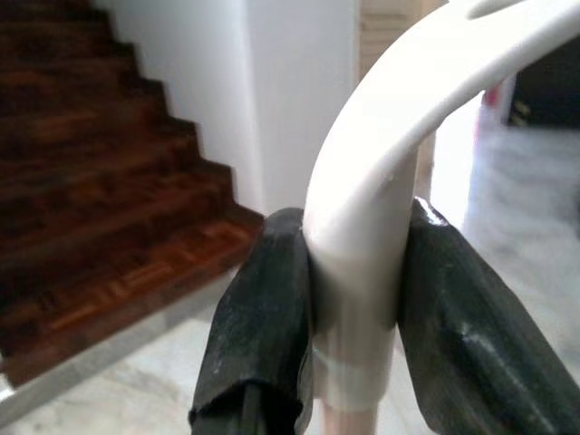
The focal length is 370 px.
I'm trying to figure out if the spot at pixel (403, 241) or the spot at pixel (178, 377) is closer to the camera. Which?

In this photo, of the spot at pixel (403, 241) and the spot at pixel (178, 377), the one closer to the camera is the spot at pixel (403, 241).

Work out whether the spot at pixel (322, 302) or the spot at pixel (76, 323) is the more distant one.

Of the spot at pixel (322, 302) and the spot at pixel (76, 323), the more remote from the camera is the spot at pixel (76, 323).

What's the as-the-crow-flies distance from the spot at pixel (476, 89) to the spot at pixel (322, 302)?

The distance from the spot at pixel (476, 89) to the spot at pixel (322, 302) is 5.0 centimeters.

Between the spot at pixel (32, 326) and the spot at pixel (331, 373), which is at greater depth?

Of the spot at pixel (32, 326) and the spot at pixel (331, 373), the more distant from the viewpoint is the spot at pixel (32, 326).

Tell me how far into the scene the spot at pixel (476, 89) sits, measured from the camera.

The spot at pixel (476, 89) sits 6.2 centimeters from the camera.

What's the length of the vector from the spot at pixel (331, 373) to the spot at pixel (178, 377)?

The spot at pixel (178, 377) lies at a distance from the spot at pixel (331, 373) of about 101.0 centimeters.

